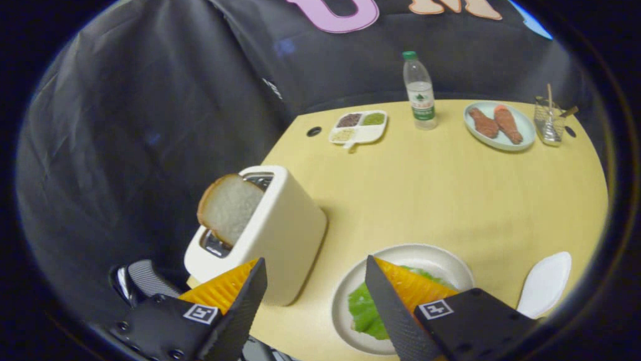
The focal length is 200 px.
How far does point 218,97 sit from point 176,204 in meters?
0.489

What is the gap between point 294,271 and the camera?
0.279 metres

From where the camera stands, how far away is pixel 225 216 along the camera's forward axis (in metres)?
0.219

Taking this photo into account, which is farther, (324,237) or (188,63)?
(188,63)

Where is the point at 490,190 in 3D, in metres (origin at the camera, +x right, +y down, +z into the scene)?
(0.324, 0.019, 0.287)

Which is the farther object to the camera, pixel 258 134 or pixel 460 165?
pixel 258 134

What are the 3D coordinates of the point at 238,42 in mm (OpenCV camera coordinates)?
(-352, -688, 627)

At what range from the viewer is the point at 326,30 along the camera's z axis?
569 millimetres

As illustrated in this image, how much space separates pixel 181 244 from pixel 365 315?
2.421ft

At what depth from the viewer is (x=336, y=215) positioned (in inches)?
15.60

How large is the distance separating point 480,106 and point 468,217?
1.344 ft

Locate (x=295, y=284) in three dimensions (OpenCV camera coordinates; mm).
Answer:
(-39, 188, 282)

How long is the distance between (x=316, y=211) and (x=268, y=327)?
0.869 feet

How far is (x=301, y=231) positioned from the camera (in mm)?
299

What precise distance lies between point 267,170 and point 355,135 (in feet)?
1.094

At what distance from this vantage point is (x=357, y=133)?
1.804 feet

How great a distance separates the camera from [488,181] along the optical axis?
0.991 ft

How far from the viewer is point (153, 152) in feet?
1.683

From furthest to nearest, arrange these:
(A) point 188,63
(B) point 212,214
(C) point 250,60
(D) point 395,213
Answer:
(C) point 250,60
(A) point 188,63
(D) point 395,213
(B) point 212,214

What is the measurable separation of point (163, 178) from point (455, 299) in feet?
2.578

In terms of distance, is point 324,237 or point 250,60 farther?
point 250,60

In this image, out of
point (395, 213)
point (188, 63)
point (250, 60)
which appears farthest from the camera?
point (250, 60)

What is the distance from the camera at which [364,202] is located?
39.3cm
